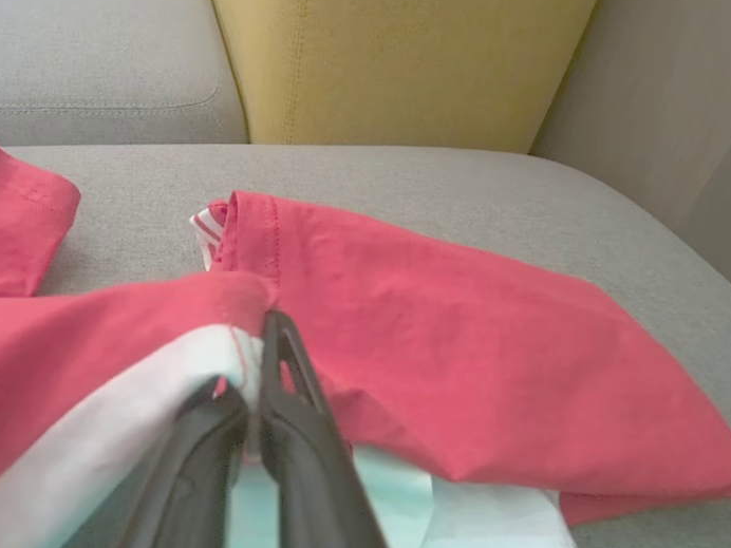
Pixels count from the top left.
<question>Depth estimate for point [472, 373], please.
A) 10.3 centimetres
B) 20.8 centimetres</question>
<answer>B)</answer>
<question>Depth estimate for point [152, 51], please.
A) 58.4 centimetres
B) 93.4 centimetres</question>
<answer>A)</answer>
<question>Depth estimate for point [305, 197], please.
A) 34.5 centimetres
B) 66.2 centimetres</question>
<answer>A)</answer>
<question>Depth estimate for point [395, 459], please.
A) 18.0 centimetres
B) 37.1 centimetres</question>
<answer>A)</answer>
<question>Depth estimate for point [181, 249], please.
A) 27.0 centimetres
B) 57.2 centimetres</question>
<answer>A)</answer>
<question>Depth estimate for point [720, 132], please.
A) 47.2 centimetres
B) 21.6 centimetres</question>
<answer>A)</answer>
